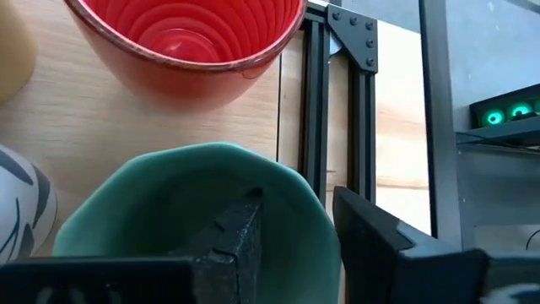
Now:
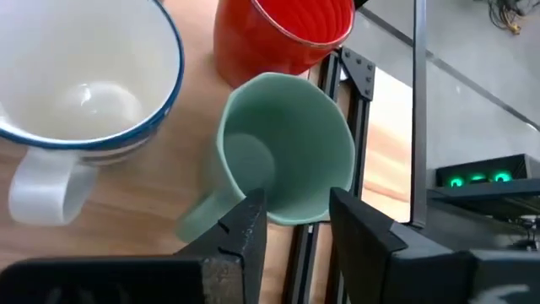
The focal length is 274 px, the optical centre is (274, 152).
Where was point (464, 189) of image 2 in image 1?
[504, 128]
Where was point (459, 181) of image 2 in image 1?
[498, 114]
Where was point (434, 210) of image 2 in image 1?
[468, 154]
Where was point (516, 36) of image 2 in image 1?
out of view
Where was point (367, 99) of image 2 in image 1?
[370, 71]
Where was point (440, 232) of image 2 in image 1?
[479, 176]
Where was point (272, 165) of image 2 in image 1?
hidden
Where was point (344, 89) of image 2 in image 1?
[339, 62]
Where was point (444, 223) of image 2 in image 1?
[482, 165]
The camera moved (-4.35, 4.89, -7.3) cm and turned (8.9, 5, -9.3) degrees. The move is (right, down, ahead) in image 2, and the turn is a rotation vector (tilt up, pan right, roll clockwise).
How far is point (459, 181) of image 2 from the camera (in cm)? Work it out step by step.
Match in image 1: (498, 114)
Lens distortion: small
Without the rotation = (498, 114) rotated by (-8.9, -5, 9.3) degrees = (460, 190)
Parallax in y = 190 - 181 = 9 px, too small to triangulate
Depth ≈ 165.6 cm
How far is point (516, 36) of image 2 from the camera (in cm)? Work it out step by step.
Match in image 1: out of view, so can't triangulate
Depth ≈ 296.3 cm
